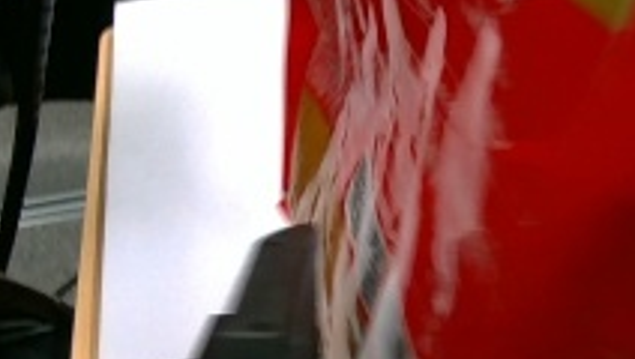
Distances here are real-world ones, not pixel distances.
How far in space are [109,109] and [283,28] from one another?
12.8 centimetres

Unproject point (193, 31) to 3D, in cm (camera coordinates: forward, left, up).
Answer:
(45.5, 8.2, 9.9)

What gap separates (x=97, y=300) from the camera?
277 mm

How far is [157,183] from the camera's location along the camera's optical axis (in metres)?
0.330

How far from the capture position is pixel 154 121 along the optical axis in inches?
14.76

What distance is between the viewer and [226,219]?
30.3cm

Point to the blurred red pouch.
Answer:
(627,243)

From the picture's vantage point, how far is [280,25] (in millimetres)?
453

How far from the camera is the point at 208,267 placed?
0.919ft

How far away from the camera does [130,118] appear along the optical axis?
1.243 ft

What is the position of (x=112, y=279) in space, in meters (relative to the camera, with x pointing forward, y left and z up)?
(0.281, 0.087, -0.043)

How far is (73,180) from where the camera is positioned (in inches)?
54.65
